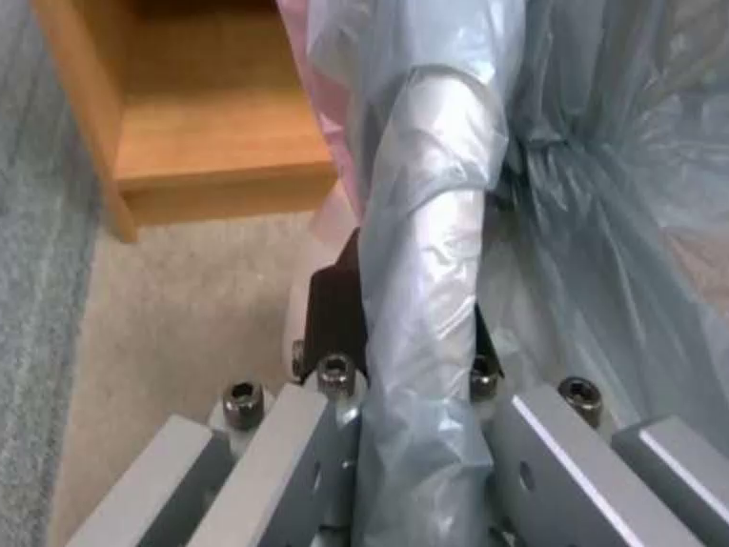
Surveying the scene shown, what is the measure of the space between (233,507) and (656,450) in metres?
0.070

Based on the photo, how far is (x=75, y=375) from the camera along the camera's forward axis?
16.00 inches

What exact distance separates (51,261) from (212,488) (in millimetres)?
469

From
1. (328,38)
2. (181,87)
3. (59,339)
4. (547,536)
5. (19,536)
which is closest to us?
(547,536)

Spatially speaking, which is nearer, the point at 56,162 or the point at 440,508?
the point at 440,508

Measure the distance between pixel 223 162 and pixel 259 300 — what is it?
4.20 inches

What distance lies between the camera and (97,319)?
0.431 metres

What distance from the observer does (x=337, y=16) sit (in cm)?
11.7

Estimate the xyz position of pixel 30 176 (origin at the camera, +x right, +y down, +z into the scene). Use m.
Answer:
(-0.374, -0.081, 0.494)

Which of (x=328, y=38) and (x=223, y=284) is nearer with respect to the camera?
(x=328, y=38)

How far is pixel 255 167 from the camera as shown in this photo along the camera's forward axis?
442 millimetres

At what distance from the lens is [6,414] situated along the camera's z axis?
1.269 feet

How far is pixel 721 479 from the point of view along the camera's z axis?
0.252ft

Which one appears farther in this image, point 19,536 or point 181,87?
point 181,87

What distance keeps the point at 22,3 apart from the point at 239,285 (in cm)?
49.9

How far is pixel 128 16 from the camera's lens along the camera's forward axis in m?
0.488

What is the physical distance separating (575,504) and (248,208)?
447 mm

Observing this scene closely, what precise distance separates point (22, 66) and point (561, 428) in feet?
2.348

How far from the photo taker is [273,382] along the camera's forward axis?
0.423 meters

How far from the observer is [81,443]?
38.4cm

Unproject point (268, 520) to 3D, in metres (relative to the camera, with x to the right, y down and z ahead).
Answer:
(-0.014, 0.028, 0.070)

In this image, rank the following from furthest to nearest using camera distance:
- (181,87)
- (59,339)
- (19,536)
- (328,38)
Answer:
(181,87) → (59,339) → (19,536) → (328,38)

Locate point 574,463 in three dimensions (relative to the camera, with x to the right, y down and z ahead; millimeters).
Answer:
(34, 23, 78)
